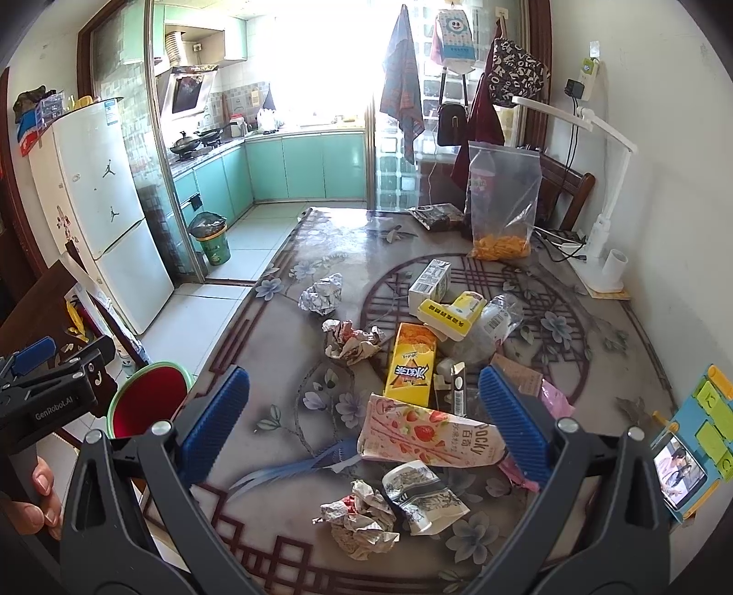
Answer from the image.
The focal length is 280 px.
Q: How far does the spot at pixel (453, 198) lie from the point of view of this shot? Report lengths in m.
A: approximately 1.197 meters
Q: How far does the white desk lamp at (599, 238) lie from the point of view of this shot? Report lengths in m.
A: approximately 0.546 meters
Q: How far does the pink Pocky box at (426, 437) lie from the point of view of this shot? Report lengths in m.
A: approximately 0.270 meters
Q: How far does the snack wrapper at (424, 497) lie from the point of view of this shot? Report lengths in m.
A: approximately 0.231 meters
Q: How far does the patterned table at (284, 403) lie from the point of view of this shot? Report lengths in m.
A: approximately 0.356 meters
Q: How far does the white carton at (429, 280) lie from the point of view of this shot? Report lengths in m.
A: approximately 0.473 meters
